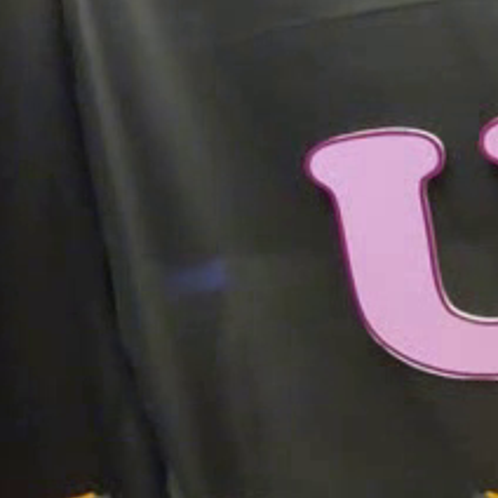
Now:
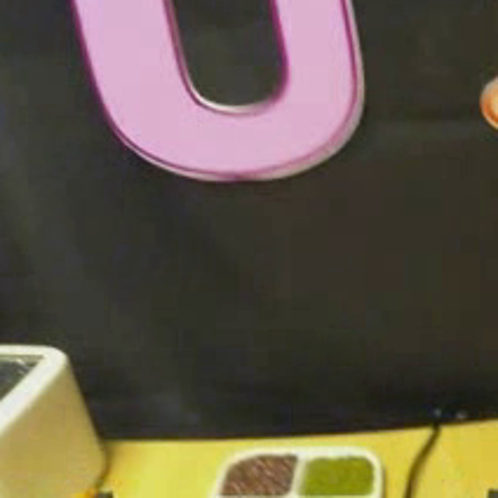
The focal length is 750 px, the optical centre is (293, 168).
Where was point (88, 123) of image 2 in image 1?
[343, 321]
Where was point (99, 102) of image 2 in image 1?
[357, 304]
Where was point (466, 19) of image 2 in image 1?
out of view
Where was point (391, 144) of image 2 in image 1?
out of view
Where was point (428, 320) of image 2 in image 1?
out of view
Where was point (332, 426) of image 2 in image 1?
out of view
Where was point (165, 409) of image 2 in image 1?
out of view
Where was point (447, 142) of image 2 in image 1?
out of view
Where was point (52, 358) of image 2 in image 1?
out of view
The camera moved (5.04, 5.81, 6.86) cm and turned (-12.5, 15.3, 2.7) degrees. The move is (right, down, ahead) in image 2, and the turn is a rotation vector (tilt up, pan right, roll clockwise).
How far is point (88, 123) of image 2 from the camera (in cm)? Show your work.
Match in image 1: (343, 321)
Lens distortion: too large to triangulate
Depth ≈ 68.8 cm
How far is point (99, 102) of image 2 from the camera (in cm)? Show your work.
Match in image 1: (357, 304)
Lens distortion: too large to triangulate
Depth ≈ 67.9 cm
